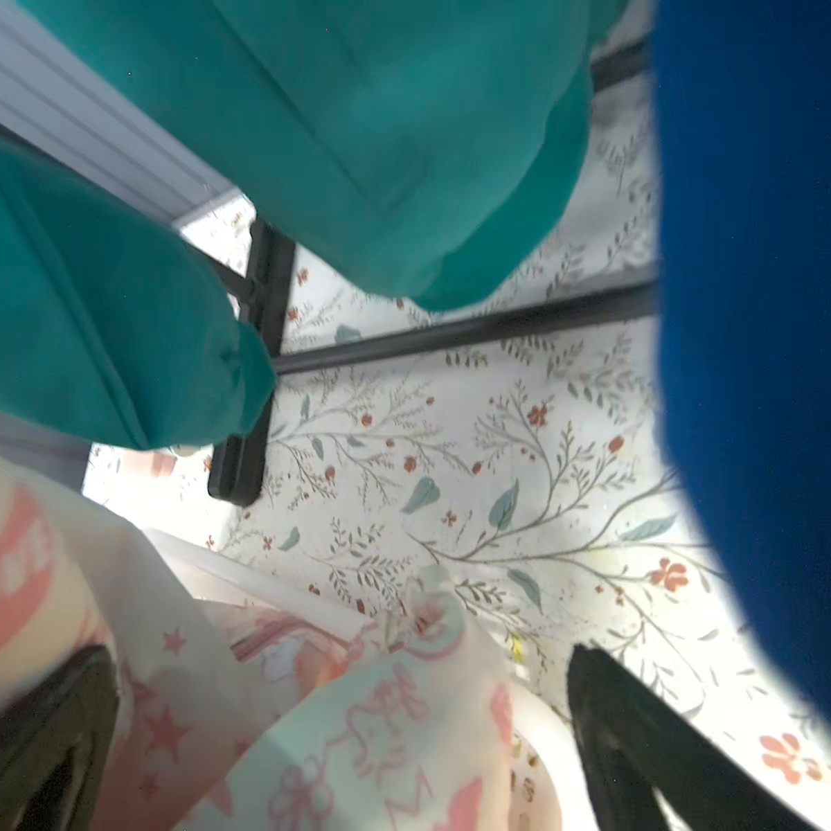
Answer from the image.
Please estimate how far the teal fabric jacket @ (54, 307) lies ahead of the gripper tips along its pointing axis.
6.3 centimeters
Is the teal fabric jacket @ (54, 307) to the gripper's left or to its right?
Left
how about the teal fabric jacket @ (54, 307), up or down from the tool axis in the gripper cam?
Up
